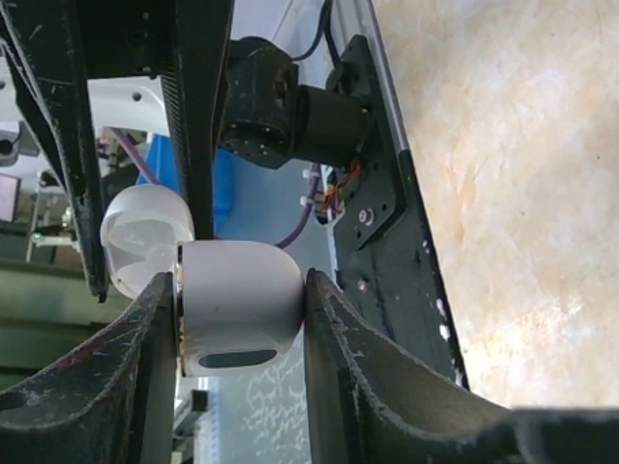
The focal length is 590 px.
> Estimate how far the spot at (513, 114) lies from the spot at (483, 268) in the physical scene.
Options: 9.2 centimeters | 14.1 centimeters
9.2 centimeters
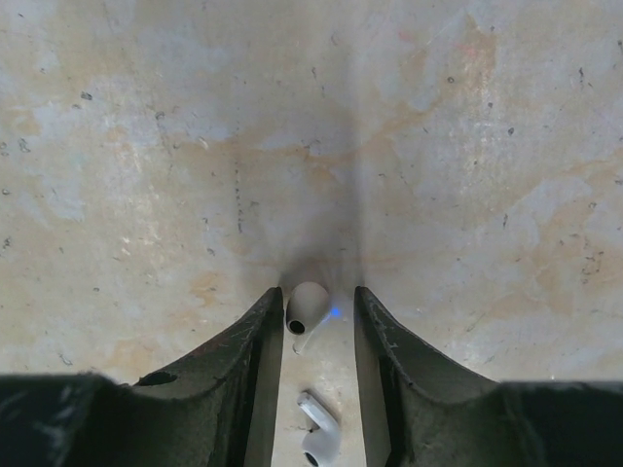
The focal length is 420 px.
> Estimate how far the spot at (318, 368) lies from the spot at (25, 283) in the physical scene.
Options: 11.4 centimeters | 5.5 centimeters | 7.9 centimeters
11.4 centimeters
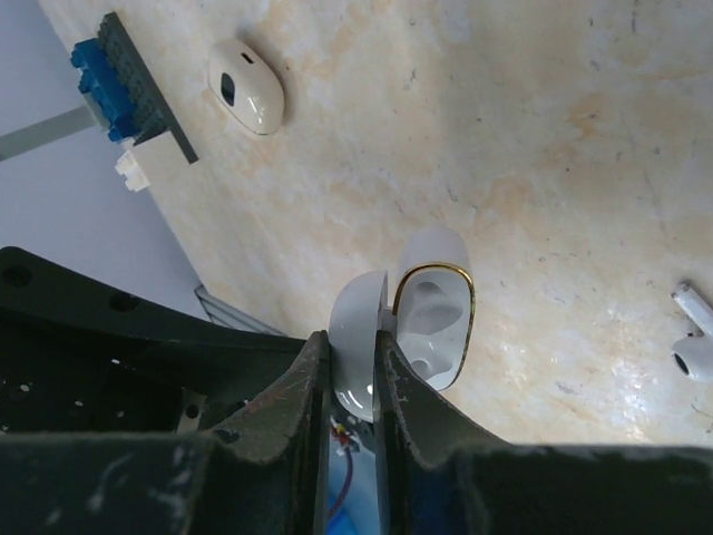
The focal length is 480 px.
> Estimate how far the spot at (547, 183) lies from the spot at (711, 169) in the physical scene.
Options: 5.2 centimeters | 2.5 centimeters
5.2 centimeters
